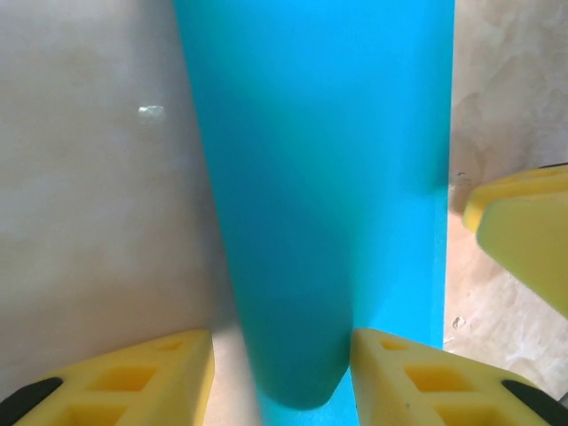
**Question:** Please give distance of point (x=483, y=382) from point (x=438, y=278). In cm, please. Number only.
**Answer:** 8

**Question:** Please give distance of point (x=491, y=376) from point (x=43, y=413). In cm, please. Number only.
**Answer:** 8

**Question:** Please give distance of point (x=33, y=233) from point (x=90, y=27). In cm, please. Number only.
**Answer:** 4

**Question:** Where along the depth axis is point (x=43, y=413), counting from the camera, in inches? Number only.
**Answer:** 2

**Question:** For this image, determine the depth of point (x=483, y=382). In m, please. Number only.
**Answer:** 0.06

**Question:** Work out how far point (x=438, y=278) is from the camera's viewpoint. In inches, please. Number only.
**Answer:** 5

